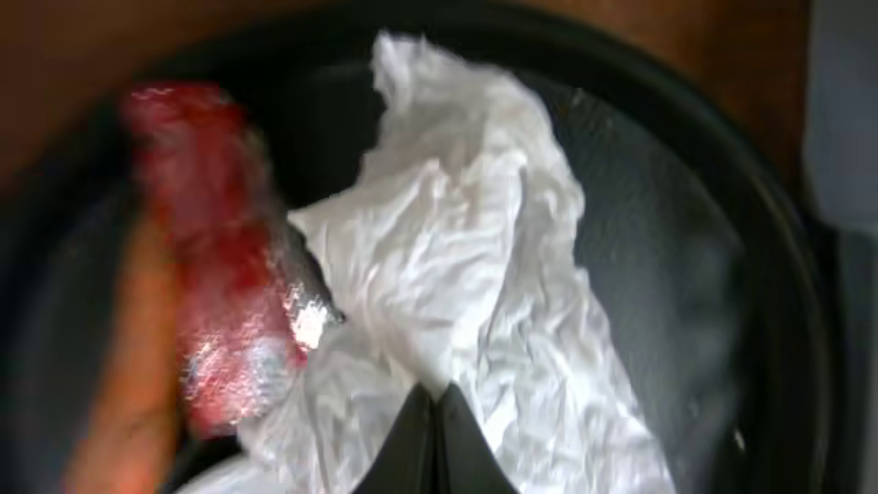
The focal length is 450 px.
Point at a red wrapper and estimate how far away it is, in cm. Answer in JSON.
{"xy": [218, 287], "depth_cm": 15.0}
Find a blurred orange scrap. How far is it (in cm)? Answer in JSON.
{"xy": [111, 384], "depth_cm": 15.4}
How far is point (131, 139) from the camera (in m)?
0.16
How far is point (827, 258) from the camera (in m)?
0.18
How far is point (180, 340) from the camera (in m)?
0.15
